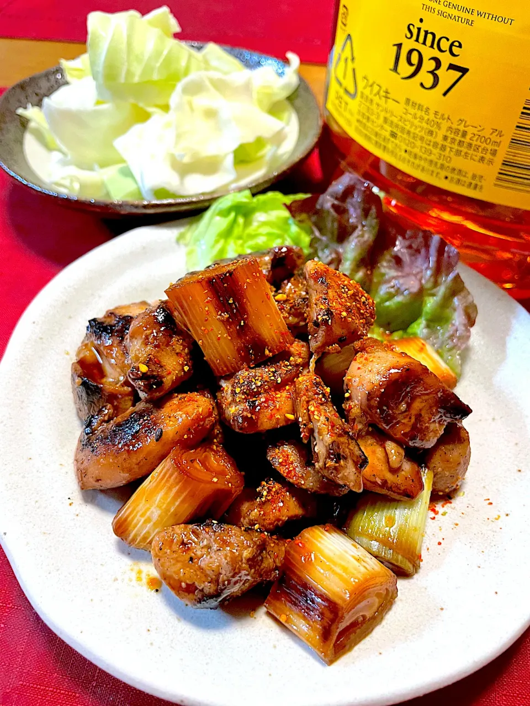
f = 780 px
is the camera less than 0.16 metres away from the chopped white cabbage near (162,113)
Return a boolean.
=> False
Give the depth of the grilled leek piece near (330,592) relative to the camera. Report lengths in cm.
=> About 20.0 centimetres
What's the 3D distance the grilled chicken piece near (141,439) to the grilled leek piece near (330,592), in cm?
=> About 6.6 centimetres
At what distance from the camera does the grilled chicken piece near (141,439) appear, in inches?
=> About 8.6 inches
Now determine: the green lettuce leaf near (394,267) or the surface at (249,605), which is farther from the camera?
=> The green lettuce leaf near (394,267)
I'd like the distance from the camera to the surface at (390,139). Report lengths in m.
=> About 0.291 metres
